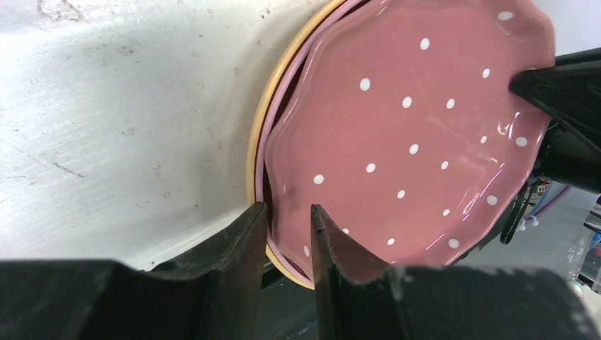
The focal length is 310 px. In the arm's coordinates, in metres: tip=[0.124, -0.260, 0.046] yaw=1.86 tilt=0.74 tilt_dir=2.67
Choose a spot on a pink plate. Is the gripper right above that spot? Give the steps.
Pink plate: at (403, 143)
Going straight down, the gripper lands at: (274, 197)
Offset right in the image ≈ 0.084 m
Offset up in the image ≈ 0.019 m
Image right, in the arm's axes = (cos(yaw), sin(yaw)) = (cos(1.86), sin(1.86)) = (-0.285, 0.958)
Image up, in the arm's axes = (-sin(yaw), cos(yaw)) = (-0.958, -0.285)
Move = offset right · image right + offset up · image up = 0.084 · (-0.285, 0.958) + 0.019 · (-0.958, -0.285) = (-0.042, 0.075) m
Goal = tip + move = (0.124, -0.260) + (-0.042, 0.075) = (0.082, -0.185) m
Distance to move = √((-0.042)² + 0.075²) = 0.086 m
Lined up (within 0.02 m)? 0.086 ≥ 0.02, so no
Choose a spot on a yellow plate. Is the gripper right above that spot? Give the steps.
Yellow plate: at (322, 14)
Going straight down, the gripper lands at: (274, 197)
Offset right in the image ≈ 0.028 m
Offset up in the image ≈ 0.088 m
Image right, in the arm's axes = (cos(yaw), sin(yaw)) = (cos(1.86), sin(1.86)) = (-0.285, 0.958)
Image up, in the arm's axes = (-sin(yaw), cos(yaw)) = (-0.958, -0.285)
Move = offset right · image right + offset up · image up = 0.028 · (-0.285, 0.958) + 0.088 · (-0.958, -0.285) = (-0.092, 0.002) m
Goal = tip + move = (0.124, -0.260) + (-0.092, 0.002) = (0.032, -0.258) m
Distance to move = √((-0.092)² + 0.002²) = 0.092 m
Lined up (within 0.02 m)? 0.092 ≥ 0.02, so no
